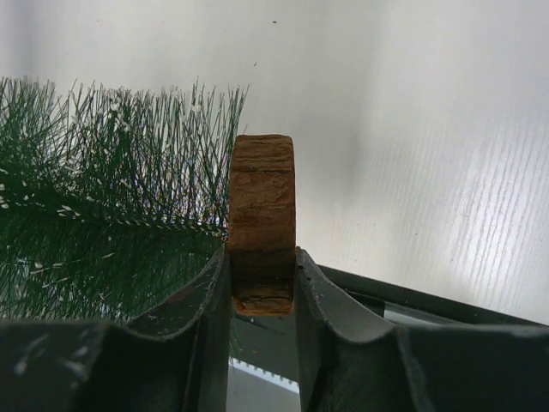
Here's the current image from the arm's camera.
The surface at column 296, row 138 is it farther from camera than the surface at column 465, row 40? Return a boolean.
True

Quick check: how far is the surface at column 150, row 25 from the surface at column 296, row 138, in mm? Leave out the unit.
217

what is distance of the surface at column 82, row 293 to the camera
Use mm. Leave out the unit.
171

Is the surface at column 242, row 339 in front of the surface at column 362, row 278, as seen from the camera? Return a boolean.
False

